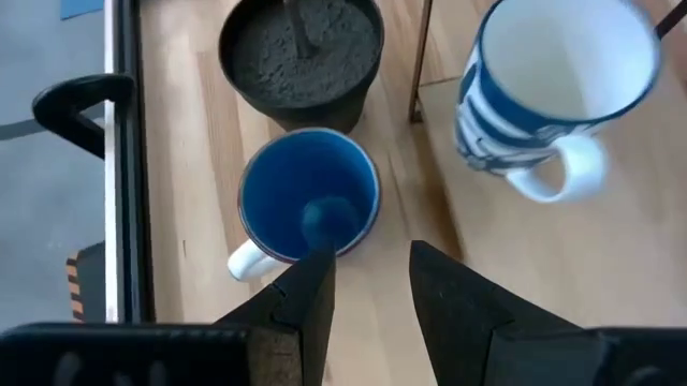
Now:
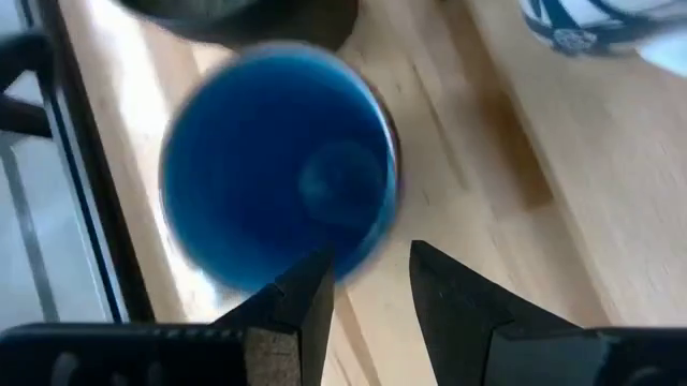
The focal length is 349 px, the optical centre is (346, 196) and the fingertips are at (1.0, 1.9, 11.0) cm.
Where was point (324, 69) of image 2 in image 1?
[350, 148]
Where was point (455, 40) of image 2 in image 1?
[417, 150]
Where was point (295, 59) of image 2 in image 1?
[336, 139]
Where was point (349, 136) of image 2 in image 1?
[343, 192]
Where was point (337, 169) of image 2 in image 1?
[329, 212]
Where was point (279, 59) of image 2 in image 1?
[327, 137]
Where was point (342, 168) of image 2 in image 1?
[333, 212]
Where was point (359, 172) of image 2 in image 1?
[343, 216]
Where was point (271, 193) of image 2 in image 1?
[286, 217]
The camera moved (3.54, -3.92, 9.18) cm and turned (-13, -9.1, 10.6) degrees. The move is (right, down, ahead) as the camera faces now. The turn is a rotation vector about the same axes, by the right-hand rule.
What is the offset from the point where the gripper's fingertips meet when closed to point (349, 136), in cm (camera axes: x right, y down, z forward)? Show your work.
In image 1: (343, 192)
Lens distortion: small
Without the rotation = (343, 192) rotated by (13, 9.1, -10.6) degrees = (391, 106)
Parallax in x = 391 - 349 = 42 px
Pixels from centre = 391 - 346 = 45 px
Depth = (focal length * move right - pixels from centre * move ahead) / parallax = (349 * 3.54 - 45 * 9.18) / 42 = (1235.46 - 413.1) / 42 = 822.36 / 42 = 19.6 cm
Right of the camera = (x - centre x) * depth / focal length = (349 - 346) * 19.6 / 349 = 0.2 cm
Down from the camera = (y - centre y) * depth / focal length = (136 - 196) * 19.6 / 349 = -3.4 cm
From the fingertips = (right, down, depth) - fingertips = (0.2, -3.4, 19.6) - (1.0, 1.9, 11.0) = (-0.8, -5.3, 8.6) cm
Between the fingers? no
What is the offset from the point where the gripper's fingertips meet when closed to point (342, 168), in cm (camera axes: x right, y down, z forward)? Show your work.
In image 1: (333, 212)
Lens distortion: small
Without the rotation = (333, 212) rotated by (13, 9.1, -10.6) degrees = (385, 129)
Parallax in x = 385 - 342 = 43 px
Pixels from centre = 385 - 346 = 39 px
Depth = (focal length * move right - pixels from centre * move ahead) / parallax = (349 * 3.54 - 39 * 9.18) / 43 = (1235.46 - 358.02) / 43 = 877.44 / 43 = 20.4 cm
Right of the camera = (x - centre x) * depth / focal length = (342 - 346) * 20.4 / 349 = -0.2 cm
Down from the camera = (y - centre y) * depth / focal length = (168 - 196) * 20.4 / 349 = -1.6 cm
From the fingertips = (right, down, depth) - fingertips = (-0.2, -1.6, 20.4) - (1.0, 1.9, 11.0) = (-1.2, -3.5, 9.4) cm
Between the fingers? no
